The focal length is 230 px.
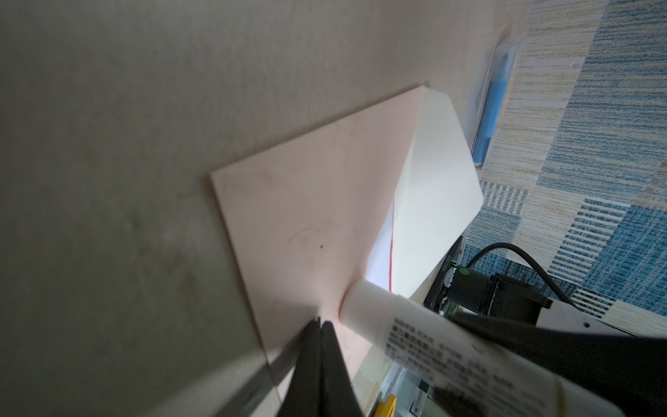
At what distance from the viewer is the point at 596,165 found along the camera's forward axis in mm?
467

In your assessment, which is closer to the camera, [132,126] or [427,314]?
[132,126]

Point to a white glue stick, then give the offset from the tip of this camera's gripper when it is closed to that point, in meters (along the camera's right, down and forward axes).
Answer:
[415,325], offset (0.039, -0.005, -0.001)

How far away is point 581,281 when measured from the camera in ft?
1.82

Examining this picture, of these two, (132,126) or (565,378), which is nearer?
(132,126)

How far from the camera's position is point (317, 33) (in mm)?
57

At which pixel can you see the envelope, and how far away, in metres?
(306, 202), 0.070 metres

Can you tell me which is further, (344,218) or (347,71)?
(344,218)

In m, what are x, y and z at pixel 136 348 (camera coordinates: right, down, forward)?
(-0.035, 0.026, 0.044)

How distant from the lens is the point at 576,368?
0.228 ft

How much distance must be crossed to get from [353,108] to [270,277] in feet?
0.18

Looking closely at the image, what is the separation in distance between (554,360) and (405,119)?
9.4 cm

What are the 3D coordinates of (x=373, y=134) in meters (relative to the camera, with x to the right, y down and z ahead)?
(0.020, -0.024, 0.089)

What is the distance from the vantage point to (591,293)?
0.55 m

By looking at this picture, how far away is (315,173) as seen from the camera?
2.72 inches

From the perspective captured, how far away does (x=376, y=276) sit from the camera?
0.441 feet

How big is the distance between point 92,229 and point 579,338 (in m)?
0.12

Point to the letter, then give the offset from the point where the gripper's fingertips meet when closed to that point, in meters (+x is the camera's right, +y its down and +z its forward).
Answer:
[379,267], offset (0.035, -0.015, 0.042)

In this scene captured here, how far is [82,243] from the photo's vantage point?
3.5cm
